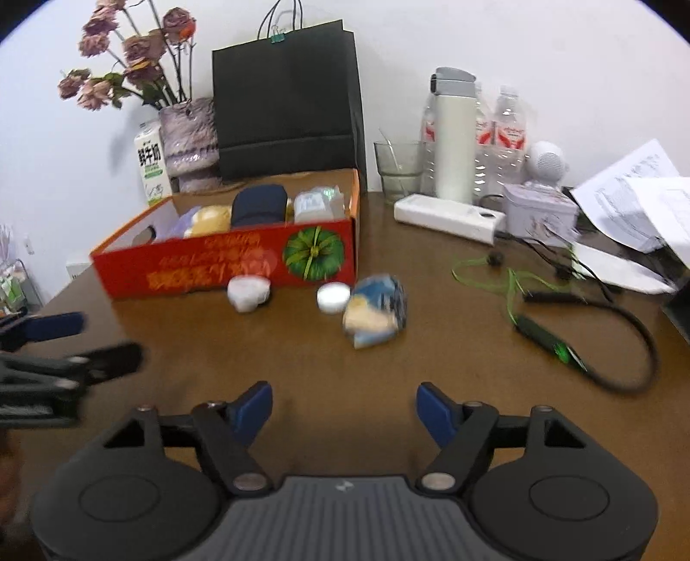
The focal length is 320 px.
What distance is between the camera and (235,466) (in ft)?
0.195

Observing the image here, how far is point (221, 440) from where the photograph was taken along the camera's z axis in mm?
71

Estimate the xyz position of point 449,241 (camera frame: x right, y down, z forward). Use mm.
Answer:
(133, -89, 388)

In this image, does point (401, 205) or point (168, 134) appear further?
point (168, 134)

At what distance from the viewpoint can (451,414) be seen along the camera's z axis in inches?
3.88

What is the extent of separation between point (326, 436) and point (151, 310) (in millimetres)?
256

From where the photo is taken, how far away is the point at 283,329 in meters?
0.271

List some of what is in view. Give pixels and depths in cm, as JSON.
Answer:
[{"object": "packet", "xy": [377, 313], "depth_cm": 25.4}]

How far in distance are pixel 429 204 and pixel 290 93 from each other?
0.955 feet

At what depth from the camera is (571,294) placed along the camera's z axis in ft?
0.860

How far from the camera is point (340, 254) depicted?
0.298 m

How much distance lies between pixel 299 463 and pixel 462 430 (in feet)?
0.399

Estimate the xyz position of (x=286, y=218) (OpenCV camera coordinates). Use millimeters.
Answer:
(-74, -118, 392)

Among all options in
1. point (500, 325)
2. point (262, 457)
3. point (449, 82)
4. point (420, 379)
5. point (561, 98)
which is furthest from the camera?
point (561, 98)

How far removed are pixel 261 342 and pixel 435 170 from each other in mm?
370

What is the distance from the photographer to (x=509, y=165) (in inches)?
19.00

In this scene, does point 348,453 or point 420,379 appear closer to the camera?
point 348,453

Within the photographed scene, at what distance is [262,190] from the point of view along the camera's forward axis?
0.383 m
